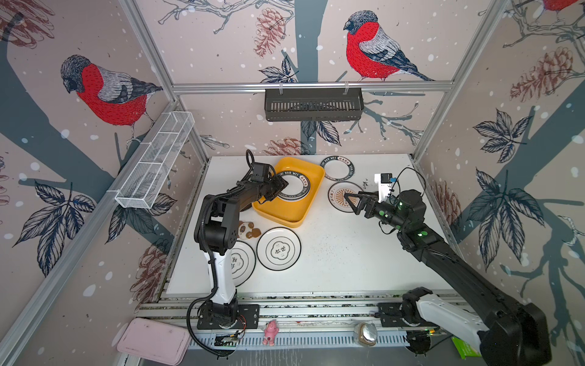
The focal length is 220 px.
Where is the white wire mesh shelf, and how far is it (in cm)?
(179, 124), 93.9 cm
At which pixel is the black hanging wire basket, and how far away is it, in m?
(345, 103), 0.954 m
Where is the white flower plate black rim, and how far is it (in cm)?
(278, 248), 89.4 cm
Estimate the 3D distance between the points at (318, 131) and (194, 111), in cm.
61.2
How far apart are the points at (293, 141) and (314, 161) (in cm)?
15.6
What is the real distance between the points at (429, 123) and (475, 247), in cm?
58.5
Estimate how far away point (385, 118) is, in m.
1.095
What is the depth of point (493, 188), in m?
0.754
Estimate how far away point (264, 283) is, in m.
0.819
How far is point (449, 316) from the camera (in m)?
0.537
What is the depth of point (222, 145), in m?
1.205
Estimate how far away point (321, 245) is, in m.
0.908
